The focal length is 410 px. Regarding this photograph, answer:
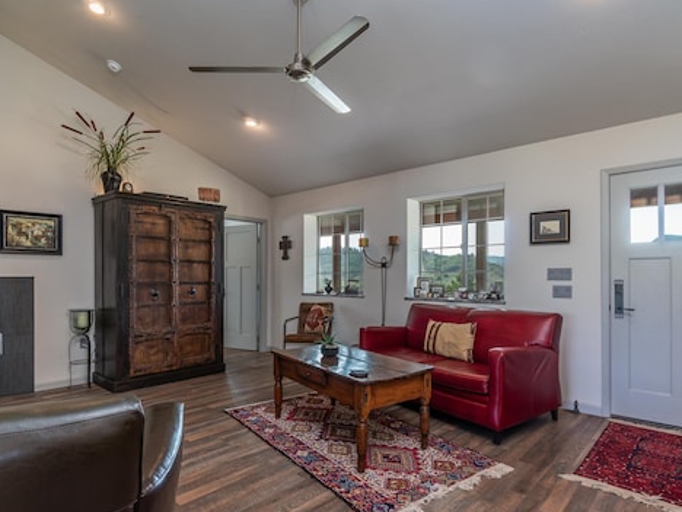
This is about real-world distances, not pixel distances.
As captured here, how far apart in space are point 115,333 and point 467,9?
165 inches

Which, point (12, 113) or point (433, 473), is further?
point (12, 113)

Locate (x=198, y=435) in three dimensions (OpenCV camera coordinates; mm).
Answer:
(-1043, 1330, 3011)

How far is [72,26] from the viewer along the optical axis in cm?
381

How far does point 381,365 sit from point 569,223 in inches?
85.4

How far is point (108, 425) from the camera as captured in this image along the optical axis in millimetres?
858

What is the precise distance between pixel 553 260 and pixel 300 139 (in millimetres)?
2937

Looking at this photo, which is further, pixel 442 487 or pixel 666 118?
pixel 666 118

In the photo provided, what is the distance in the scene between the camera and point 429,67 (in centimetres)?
325

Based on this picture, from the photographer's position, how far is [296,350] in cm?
340

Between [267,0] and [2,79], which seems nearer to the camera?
[267,0]

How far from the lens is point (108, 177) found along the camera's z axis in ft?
14.8

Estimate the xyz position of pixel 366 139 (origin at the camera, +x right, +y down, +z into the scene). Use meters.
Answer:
(0.28, -1.23, 4.44)

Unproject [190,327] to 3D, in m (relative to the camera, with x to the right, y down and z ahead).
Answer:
(-1.73, 0.84, 4.79)

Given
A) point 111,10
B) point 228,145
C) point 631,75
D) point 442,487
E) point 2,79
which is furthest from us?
point 228,145

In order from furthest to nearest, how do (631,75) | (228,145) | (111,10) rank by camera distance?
(228,145), (111,10), (631,75)

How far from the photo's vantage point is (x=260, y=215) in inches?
252

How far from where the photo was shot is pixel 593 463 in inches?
98.4

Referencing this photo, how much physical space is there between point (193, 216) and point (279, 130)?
1.40m

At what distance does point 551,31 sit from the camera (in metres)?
2.69

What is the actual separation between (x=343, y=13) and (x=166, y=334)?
11.8 feet

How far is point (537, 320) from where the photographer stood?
3.39 m

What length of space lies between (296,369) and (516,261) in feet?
7.70
